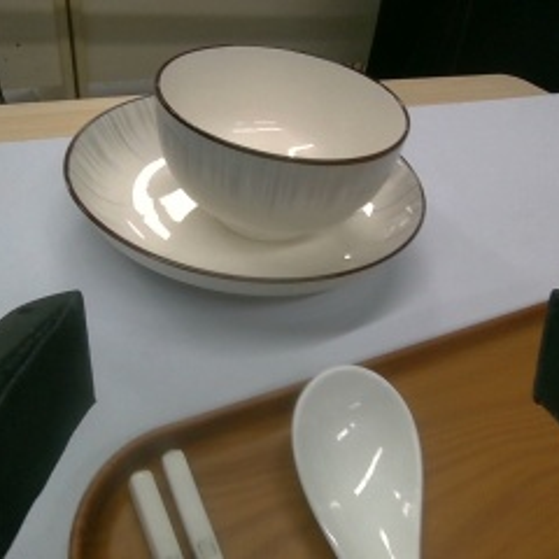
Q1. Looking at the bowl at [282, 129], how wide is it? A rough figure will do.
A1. 4 in.

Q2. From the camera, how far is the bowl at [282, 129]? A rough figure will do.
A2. 11 in.

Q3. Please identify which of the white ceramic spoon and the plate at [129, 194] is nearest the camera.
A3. The white ceramic spoon.

